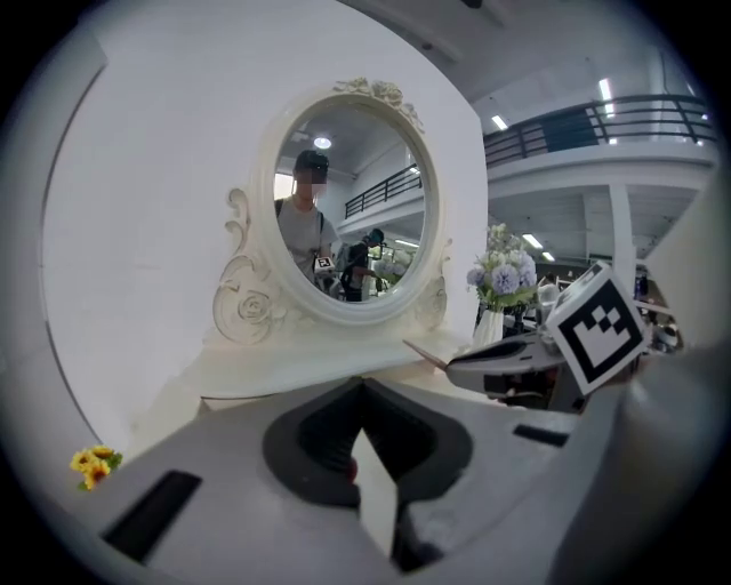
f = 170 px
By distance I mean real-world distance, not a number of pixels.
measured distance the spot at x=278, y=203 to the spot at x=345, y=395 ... 13.8 in
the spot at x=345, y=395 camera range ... 3.3 in
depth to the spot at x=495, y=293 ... 12.9 in
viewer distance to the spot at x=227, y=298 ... 11.1 in
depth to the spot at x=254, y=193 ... 10.4 in
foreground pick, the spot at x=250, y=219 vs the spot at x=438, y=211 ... The spot at x=250, y=219
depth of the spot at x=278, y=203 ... 11.7 in
